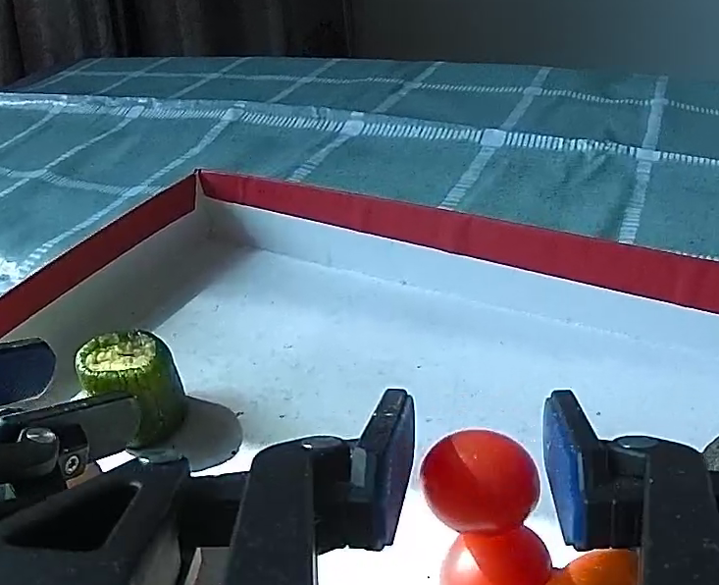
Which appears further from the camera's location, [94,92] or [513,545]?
[94,92]

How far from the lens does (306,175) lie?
1.321ft

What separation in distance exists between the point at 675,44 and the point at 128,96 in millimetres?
781

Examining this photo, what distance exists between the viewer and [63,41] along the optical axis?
0.875m

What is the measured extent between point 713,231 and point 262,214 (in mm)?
208

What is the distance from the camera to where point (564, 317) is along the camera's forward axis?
262 mm

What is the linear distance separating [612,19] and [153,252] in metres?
0.912

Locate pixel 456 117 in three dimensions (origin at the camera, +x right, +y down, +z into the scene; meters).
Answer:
(0.061, -0.112, 0.459)

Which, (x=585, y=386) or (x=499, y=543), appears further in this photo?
(x=585, y=386)

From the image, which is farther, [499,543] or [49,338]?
[49,338]

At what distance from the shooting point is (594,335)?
25.5 cm

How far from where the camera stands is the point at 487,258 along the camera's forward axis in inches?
10.80

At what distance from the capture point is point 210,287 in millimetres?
314

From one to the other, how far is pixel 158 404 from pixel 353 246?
113mm

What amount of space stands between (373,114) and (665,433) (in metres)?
0.297

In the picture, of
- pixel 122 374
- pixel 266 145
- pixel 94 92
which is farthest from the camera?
pixel 94 92

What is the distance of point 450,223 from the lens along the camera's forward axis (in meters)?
0.280

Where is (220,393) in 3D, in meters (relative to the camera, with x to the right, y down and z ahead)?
(-0.050, 0.035, 0.255)

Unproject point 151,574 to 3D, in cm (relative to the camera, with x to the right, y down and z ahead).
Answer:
(-2.3, 3.0, 7.3)

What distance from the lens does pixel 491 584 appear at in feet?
0.516

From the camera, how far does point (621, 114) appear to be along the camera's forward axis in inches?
17.50

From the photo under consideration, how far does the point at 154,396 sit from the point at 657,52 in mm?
983

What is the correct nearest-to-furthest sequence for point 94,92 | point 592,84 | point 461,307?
1. point 461,307
2. point 592,84
3. point 94,92
